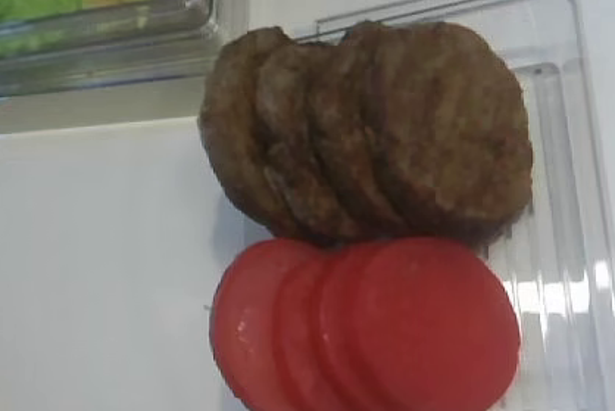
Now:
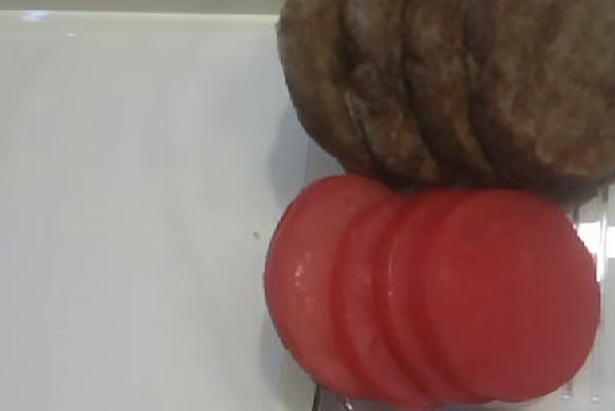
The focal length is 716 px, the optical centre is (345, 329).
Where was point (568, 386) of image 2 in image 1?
[502, 403]
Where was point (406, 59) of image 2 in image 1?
[313, 135]
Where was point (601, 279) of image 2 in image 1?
[515, 306]
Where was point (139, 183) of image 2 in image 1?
[93, 275]
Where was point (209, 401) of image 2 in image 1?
out of view
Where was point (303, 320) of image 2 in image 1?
[250, 369]
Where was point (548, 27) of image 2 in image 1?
[432, 96]
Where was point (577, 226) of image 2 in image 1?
[488, 262]
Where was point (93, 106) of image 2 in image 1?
[46, 212]
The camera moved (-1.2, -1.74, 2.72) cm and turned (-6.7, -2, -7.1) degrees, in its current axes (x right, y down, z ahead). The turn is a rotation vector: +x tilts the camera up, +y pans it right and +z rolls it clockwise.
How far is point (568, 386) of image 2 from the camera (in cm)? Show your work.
Match in image 1: (502, 403)
Lens distortion: small
With the camera's turn undone = (502, 403) rotated by (6.7, 2, 7.1) degrees = (522, 340)
Parallax in x = 522 - 568 = -46 px
Pixels from centre = 522 - 345 = 177 px
Depth = (focal length * move right - pixels from centre * move ahead) / parallax = (716 * (-1.2) - 177 * 2.72) / (-46) = (-859.2 - 481.44) / (-46) = -1340.64 / (-46) = 29.1 cm
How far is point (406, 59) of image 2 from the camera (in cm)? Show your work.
Match in image 1: (313, 135)
Lens distortion: small
With the camera's turn undone = (313, 135) rotated by (6.7, 2, 7.1) degrees = (368, 41)
Parallax in x = 368 - 406 = -38 px
Pixels from centre = 368 - 345 = 23 px
Depth = (focal length * move right - pixels from centre * move ahead) / parallax = (716 * (-1.2) - 23 * 2.72) / (-38) = (-859.2 - 62.56) / (-38) = -921.76 / (-38) = 24.3 cm
